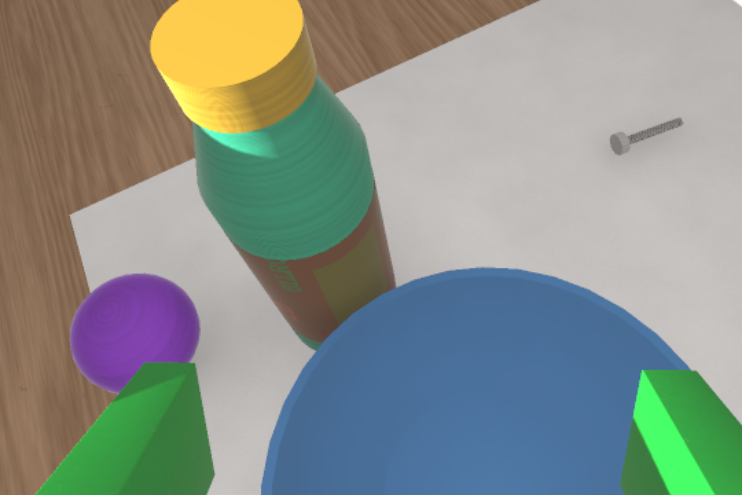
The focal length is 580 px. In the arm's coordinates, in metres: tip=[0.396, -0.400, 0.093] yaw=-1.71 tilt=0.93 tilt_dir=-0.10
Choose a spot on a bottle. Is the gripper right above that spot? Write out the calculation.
Bottle: at (276, 151)
Spot straight below the gripper: (433, 492)
Gap right in the picture ~ -0.030 m
Gap up in the picture ~ 0.054 m
Picture right, in the arm's axes = (cos(yaw), sin(yaw)) = (cos(-1.71), sin(-1.71)) = (-0.139, -0.990)
Picture up, in the arm's axes = (-sin(yaw), cos(yaw)) = (0.990, -0.139)
Move = gap right * picture right + gap up * picture up = -0.030 * (-0.139, -0.990) + 0.054 * (0.990, -0.139) = (0.058, 0.022) m
Goal = tip + move = (0.396, -0.400) + (0.058, 0.022) = (0.454, -0.378) m
Distance to move = sqrt(0.058**2 + 0.022**2) = 0.062 m
Lined up (within 0.02 m)? 0.062 >= 0.02, so no
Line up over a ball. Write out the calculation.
Ball: at (132, 329)
Spot straight below the gripper: (433, 492)
Gap right in the picture ~ -0.097 m
Gap up in the picture ~ 0.043 m
Picture right, in the arm's axes = (cos(yaw), sin(yaw)) = (cos(-1.71), sin(-1.71)) = (-0.139, -0.990)
Picture up, in the arm's axes = (-sin(yaw), cos(yaw)) = (0.990, -0.139)
Move = gap right * picture right + gap up * picture up = -0.097 * (-0.139, -0.990) + 0.043 * (0.990, -0.139) = (0.056, 0.090) m
Goal = tip + move = (0.396, -0.400) + (0.056, 0.090) = (0.452, -0.310) m
Distance to move = sqrt(0.056**2 + 0.090**2) = 0.106 m
Lined up before the move (within 0.02 m)? 0.106 >= 0.02, so no
